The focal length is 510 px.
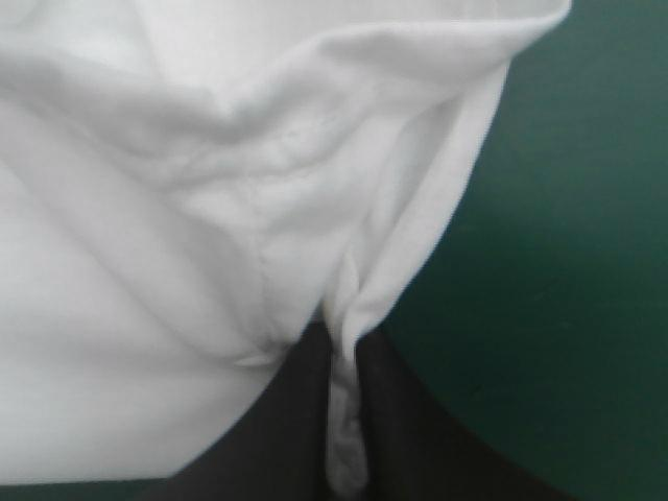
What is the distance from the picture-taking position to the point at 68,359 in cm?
12.1

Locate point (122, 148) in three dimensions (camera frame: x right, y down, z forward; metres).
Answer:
(-0.044, -0.016, 0.108)

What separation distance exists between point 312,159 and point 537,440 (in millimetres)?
85

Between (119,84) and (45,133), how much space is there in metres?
0.021

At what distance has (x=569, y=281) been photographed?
0.359 feet

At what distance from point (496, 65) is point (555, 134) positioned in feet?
0.057

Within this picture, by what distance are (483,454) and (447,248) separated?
0.048 m

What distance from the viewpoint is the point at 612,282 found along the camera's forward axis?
4.28 inches

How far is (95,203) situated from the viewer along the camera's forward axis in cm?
11.2

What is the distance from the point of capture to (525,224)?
0.348ft

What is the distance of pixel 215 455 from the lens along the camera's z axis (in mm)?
70

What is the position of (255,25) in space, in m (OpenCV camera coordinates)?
(-0.015, -0.039, 0.102)

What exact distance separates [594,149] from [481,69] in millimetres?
27

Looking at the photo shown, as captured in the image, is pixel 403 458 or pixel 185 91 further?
pixel 185 91

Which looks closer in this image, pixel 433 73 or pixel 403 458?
pixel 403 458

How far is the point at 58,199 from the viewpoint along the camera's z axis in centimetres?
11.2

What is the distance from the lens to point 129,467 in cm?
13.0

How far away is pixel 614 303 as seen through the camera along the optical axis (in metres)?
0.110

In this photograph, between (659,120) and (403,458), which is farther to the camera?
(659,120)

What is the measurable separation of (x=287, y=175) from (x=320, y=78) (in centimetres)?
2.1

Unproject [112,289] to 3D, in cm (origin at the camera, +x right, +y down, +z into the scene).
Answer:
(-5.0, 1.4, 11.8)
